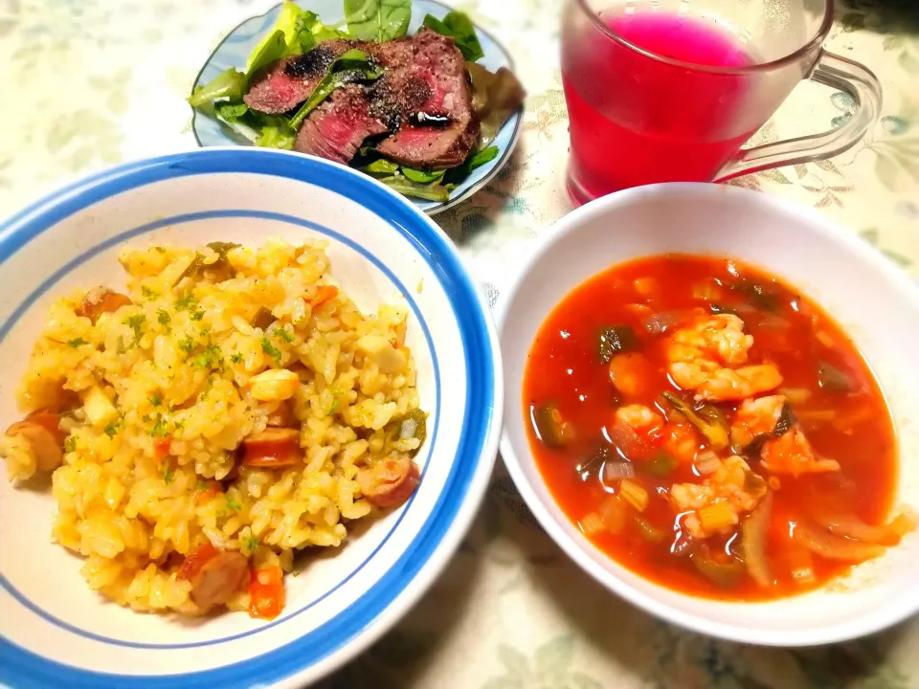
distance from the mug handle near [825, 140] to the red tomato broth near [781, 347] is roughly 2.8 inches
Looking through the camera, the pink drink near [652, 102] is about 10.8 inches away.
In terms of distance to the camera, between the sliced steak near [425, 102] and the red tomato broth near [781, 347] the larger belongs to the sliced steak.
